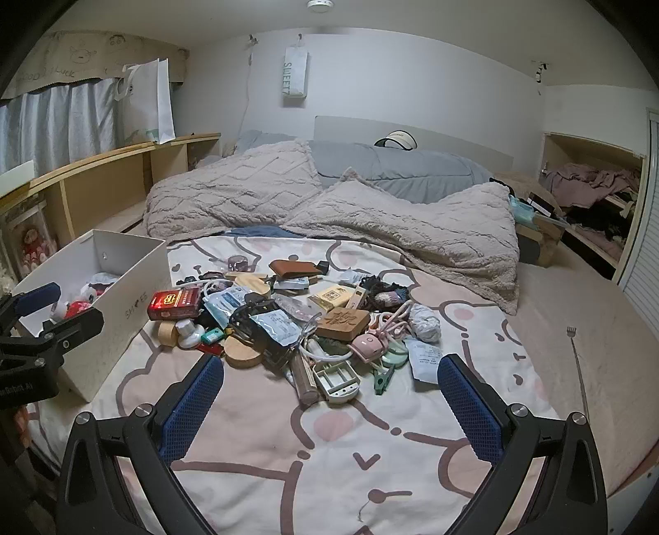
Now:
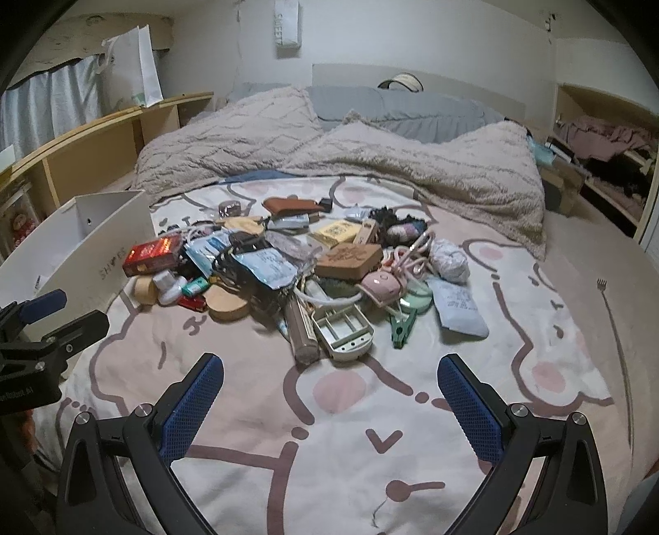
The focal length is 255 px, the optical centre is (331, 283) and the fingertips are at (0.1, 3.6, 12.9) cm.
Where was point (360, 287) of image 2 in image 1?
[351, 347]
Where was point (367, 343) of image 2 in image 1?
[355, 390]
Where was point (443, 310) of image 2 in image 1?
[416, 365]
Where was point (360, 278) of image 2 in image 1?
[351, 340]
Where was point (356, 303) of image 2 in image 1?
[347, 359]
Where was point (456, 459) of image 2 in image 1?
[422, 475]
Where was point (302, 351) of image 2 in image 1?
[305, 395]
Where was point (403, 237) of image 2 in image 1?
[387, 303]
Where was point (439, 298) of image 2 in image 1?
[413, 355]
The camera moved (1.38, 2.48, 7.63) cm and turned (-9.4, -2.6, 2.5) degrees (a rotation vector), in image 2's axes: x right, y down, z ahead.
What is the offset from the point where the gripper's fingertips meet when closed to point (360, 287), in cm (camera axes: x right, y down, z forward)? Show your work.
In image 1: (351, 347)
Lens distortion: too large to triangulate
Estimated depth ≈ 26.8 cm
Right of the camera = (x − centre x) × depth / focal length = (360 − 331) × 26.8 / 255 = 3.0 cm
Down from the camera = (y − centre y) × depth / focal length = (287 − 283) × 26.8 / 255 = 0.4 cm
From the fingertips = (right, down, depth) − fingertips = (3.0, 0.4, 26.8) − (0.1, 3.6, 12.9) = (2.9, -3.2, 13.9) cm
Would the fingertips close on that exact spot? no
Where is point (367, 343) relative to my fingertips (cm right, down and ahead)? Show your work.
In image 1: (355, 390)
Lens distortion: small
Without the rotation = (355, 390) rotated by (9.4, 2.6, -2.5) degrees = (369, 343)
Disparity in x = 369 − 367 = 2 px, too small to triangulate
Estimated depth ≈ 23.2 cm
Right of the camera = (x − centre x) × depth / focal length = (367 − 331) × 23.2 / 255 = 3.3 cm
Down from the camera = (y − centre y) × depth / focal length = (343 − 283) × 23.2 / 255 = 5.5 cm
From the fingertips = (right, down, depth) − fingertips = (3.3, 5.5, 23.2) − (0.1, 3.6, 12.9) = (3.2, 1.9, 10.3) cm
Would the fingertips close on that exact spot? no
